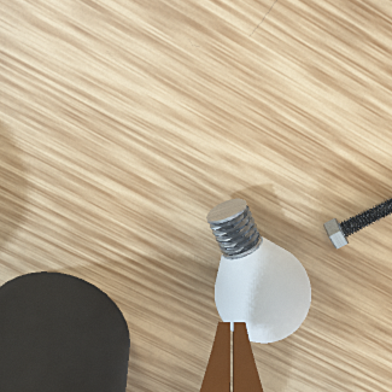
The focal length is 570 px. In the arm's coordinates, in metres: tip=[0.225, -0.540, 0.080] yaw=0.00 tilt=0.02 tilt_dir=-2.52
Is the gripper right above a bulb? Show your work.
Bulb: pixel (256, 276)
Where the gripper would land: (233, 276)
Error right in the image: about 0.007 m
Error up in the image: about 0.001 m
Image right, in the arm's axes = (cos(yaw), sin(yaw)) = (cos(0.00), sin(0.00)) = (1.000, 0.000)
Image up, in the arm's axes = (-sin(yaw), cos(yaw)) = (0.000, 1.000)
Move = error right * image right + error up * image up = 0.007 * (1.000, 0.000) + 0.001 * (0.000, 1.000) = (0.007, 0.001) m
New position = tip + move = (0.225, -0.540) + (0.007, 0.001) = (0.232, -0.539) m
Length of the move = sqrt(0.007^2 + 0.001^2) = 0.007 m
Lined up (within 0.02 m)? 0.007 < 0.02, so yes
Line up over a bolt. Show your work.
Bolt: pixel (373, 215)
Where the gripper would land: (233, 276)
Error right in the image: about 0.046 m
Error up in the image: about 0.012 m
Image right, in the arm's axes = (cos(yaw), sin(yaw)) = (cos(0.00), sin(0.00)) = (1.000, 0.000)
Image up, in the arm's axes = (-sin(yaw), cos(yaw)) = (0.000, 1.000)
Move = error right * image right + error up * image up = 0.046 * (1.000, 0.000) + 0.012 * (0.000, 1.000) = (0.046, 0.012) m
New position = tip + move = (0.225, -0.540) + (0.046, 0.012) = (0.271, -0.528) m
Length of the move = sqrt(0.046^2 + 0.012^2) = 0.048 m
Lined up to begin with (within 0.02 m)? 0.048 >= 0.02, so no
